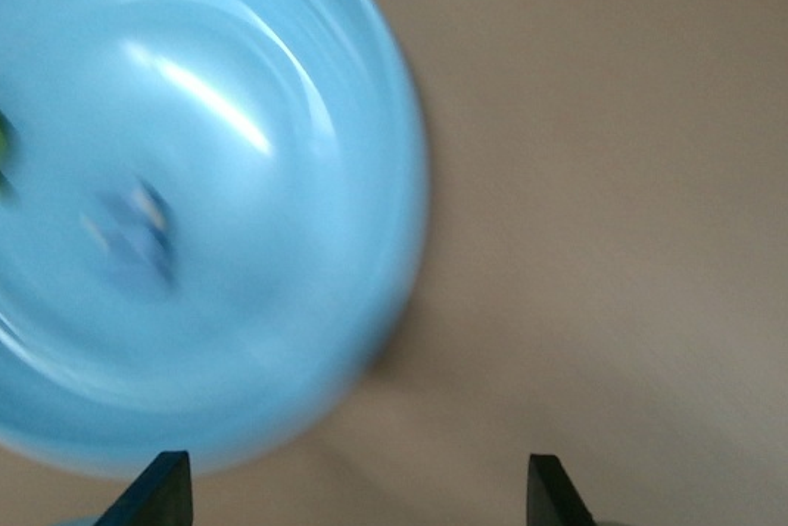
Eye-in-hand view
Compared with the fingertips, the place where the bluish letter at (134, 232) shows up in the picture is higher.
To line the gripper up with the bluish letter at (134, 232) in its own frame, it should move 8.1 cm left and 7.2 cm up.
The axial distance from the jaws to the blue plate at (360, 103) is 3.5 cm.
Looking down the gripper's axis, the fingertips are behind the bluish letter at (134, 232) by 4.3 cm.
